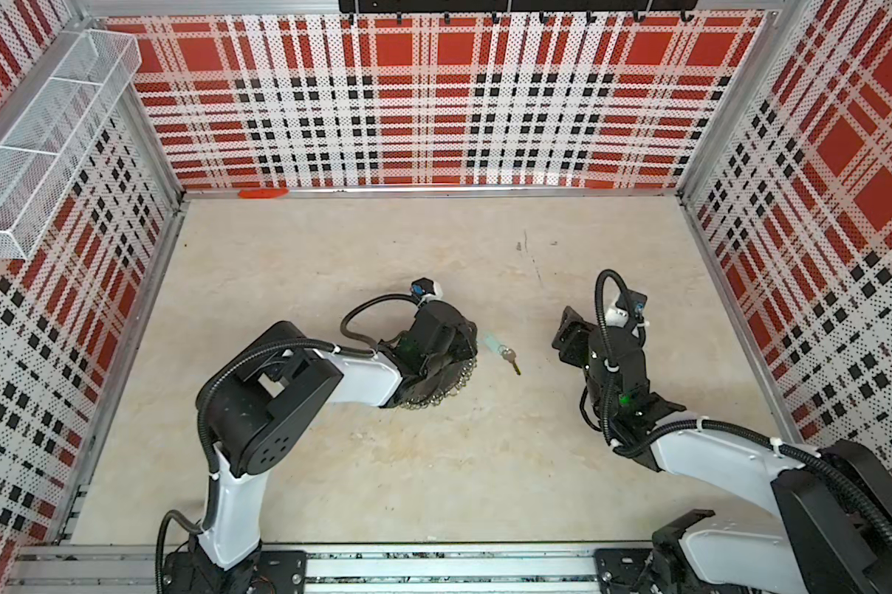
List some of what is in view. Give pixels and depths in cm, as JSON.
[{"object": "key with green cover", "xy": [506, 353], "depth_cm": 97.9}, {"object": "black hook rail", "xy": [637, 4], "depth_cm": 89.8}]
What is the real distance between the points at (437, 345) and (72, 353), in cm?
63.0
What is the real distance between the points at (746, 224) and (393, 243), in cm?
70.6
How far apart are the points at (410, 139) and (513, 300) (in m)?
0.42
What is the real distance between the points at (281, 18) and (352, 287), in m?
0.52
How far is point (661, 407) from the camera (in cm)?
66.2
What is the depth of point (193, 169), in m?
1.24
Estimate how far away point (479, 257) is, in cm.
112.7
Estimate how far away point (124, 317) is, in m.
1.09
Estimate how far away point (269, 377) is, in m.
0.57
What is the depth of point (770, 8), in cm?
93.3
